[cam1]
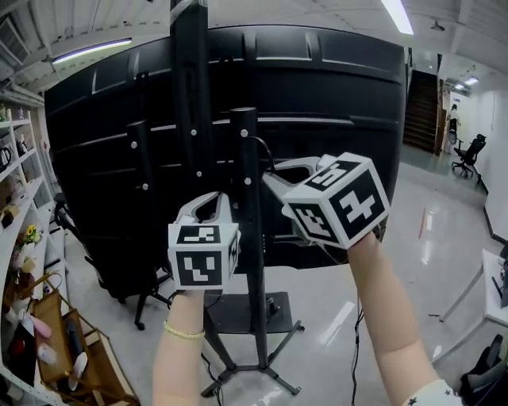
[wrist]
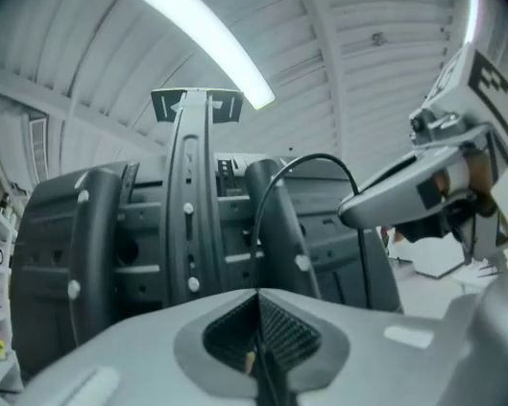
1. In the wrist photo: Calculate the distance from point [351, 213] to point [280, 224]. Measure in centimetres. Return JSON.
{"answer_cm": 6.6}
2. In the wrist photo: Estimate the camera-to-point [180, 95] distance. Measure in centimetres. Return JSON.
{"answer_cm": 32.0}
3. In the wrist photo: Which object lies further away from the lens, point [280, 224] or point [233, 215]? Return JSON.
{"answer": "point [233, 215]"}
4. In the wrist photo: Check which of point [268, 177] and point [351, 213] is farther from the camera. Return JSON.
{"answer": "point [268, 177]"}
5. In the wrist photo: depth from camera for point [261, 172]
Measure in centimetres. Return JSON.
{"answer_cm": 17.1}
